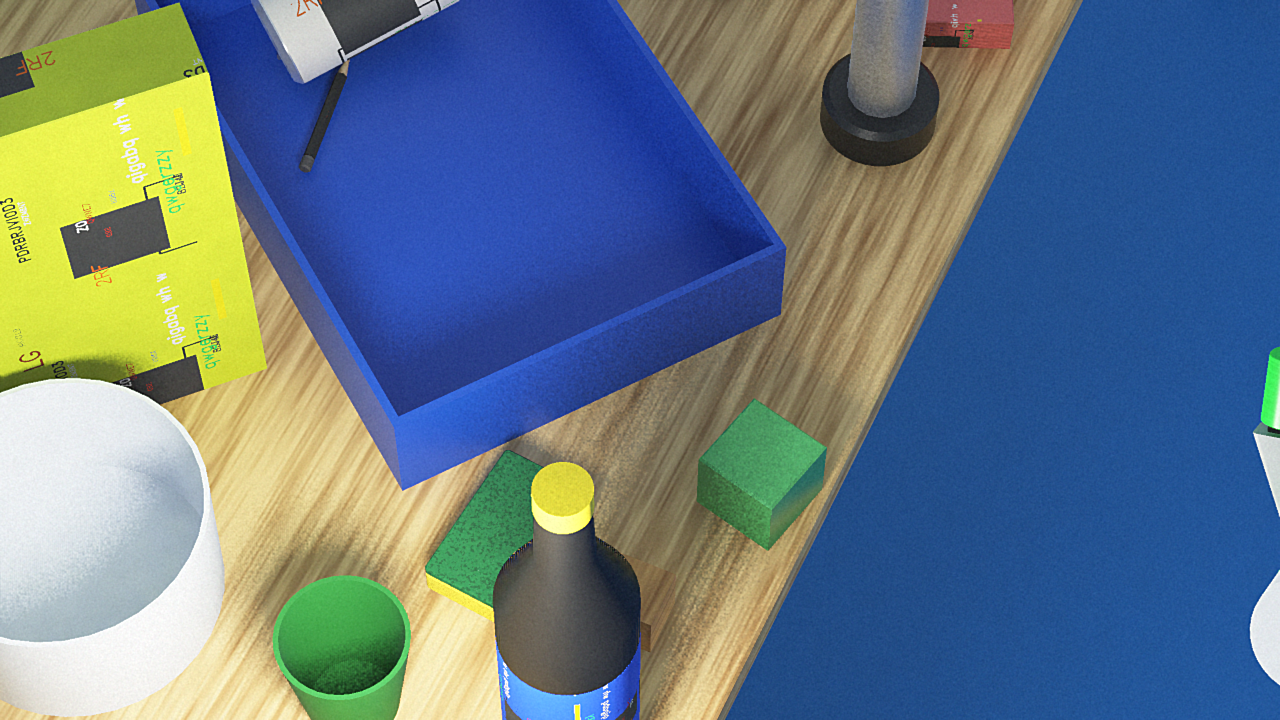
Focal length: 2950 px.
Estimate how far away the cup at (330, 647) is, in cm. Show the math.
Real size ≈ 7.6 cm
Edges: (273, 647), (409, 647)
Apparent size = 409 − 273 = 136 px
Depth = focal length × real size ÷ apparent size = 2950 × 7.6 ÷ 136 = 164.9 cm
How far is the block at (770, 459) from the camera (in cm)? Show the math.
Real size ≈ 7.0 cm
Edges: (727, 521), (794, 425)
Apparent size = √((794 − 727)² + (521 − 425)²) = 117 px
Depth = focal length × real size ÷ apparent size = 2950 × 7.0 ÷ 117 = 176.5 cm
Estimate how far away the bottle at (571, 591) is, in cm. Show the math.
Real size ≈ 7.4 cm
Edges: (493, 591), (639, 591)
Apparent size = 639 − 493 = 146 px
Depth = focal length × real size ÷ apparent size = 2950 × 7.4 ÷ 146 = 149.5 cm
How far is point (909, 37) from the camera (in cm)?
178.8
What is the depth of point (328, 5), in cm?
184.8
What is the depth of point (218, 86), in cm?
190.4
